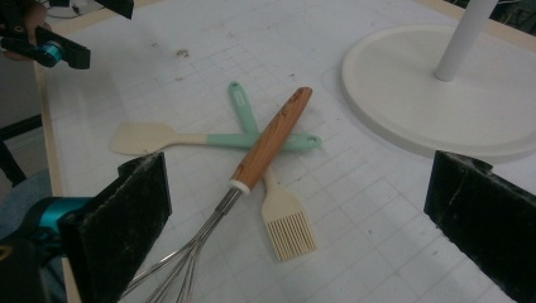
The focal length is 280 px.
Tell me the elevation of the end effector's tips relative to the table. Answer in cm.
The drop is 11.0 cm.

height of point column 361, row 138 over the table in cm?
It's 0.0 cm up.

